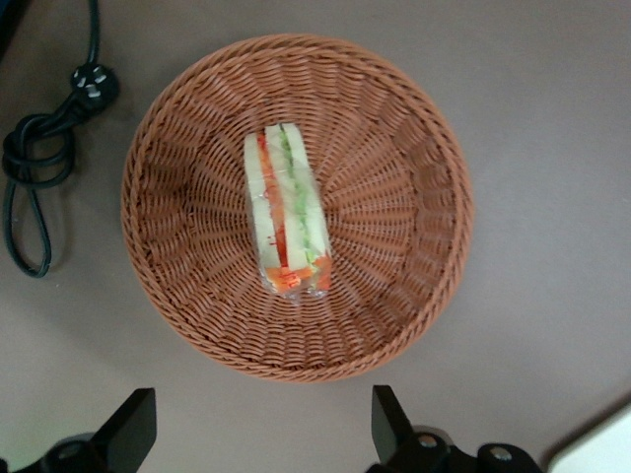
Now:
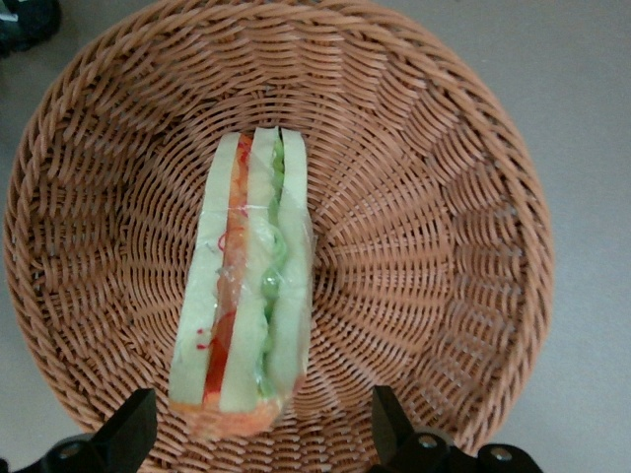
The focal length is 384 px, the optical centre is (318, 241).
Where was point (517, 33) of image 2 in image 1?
[416, 28]
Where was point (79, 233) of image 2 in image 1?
[164, 222]
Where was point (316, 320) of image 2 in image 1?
[332, 243]
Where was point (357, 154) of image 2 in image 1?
[333, 129]
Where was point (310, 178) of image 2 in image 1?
[306, 151]
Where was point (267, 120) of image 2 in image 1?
[270, 120]
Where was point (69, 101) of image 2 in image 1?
[151, 136]
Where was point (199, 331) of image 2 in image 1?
[268, 237]
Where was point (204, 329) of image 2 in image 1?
[271, 236]
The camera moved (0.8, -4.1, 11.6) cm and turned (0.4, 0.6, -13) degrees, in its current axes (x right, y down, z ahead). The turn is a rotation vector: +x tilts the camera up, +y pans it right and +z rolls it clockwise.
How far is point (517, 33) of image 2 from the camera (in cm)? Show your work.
In image 1: (416, 28)
Lens distortion: small
Corrected for the turn = (416, 28) rotated by (-0.4, -0.6, 13) degrees = (456, 59)
Disparity in x = 456 - 517 = -61 px
Pixels from centre = 456 - 318 = 138 px
Depth = (focal length * move right - pixels from centre * move ahead) / disparity = (384 * 0.8 - 138 * 11.6) / (-61) = (307.2 - 1600.8) / (-61) = -1293.6 / (-61) = 21.2 cm
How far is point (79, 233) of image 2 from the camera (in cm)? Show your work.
In image 1: (164, 222)
Lens distortion: small
Corrected for the turn = (164, 222) rotated by (-0.4, -0.6, 13) degrees = (167, 190)
Disparity in x = 167 - 79 = 88 px
Pixels from centre = 167 - 318 = -151 px
Depth = (focal length * move right - pixels from centre * move ahead) / disparity = (384 * 0.8 - (-151) * 11.6) / 88 = (307.2 - (-1751.6)) / 88 = 2058.8 / 88 = 23.4 cm
